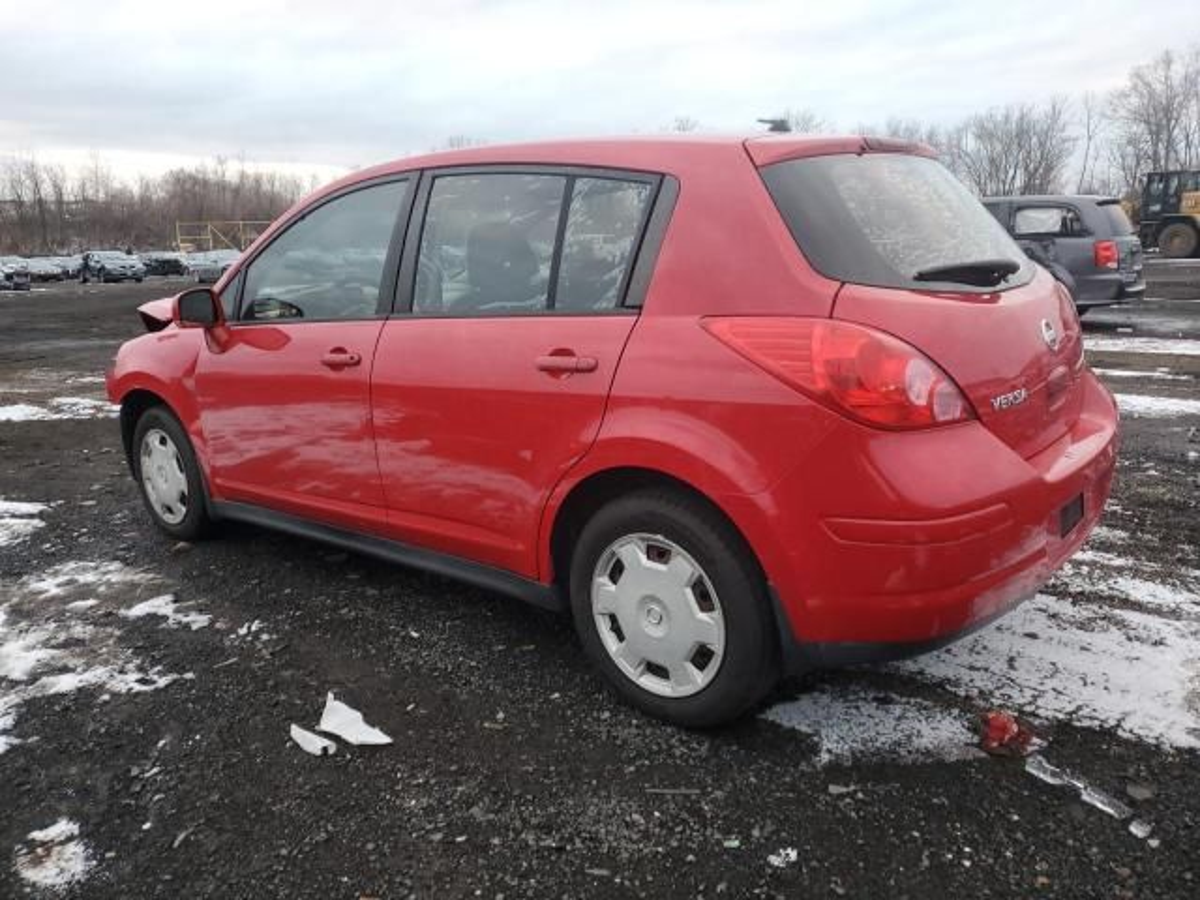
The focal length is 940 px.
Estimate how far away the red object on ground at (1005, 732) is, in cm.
263.5
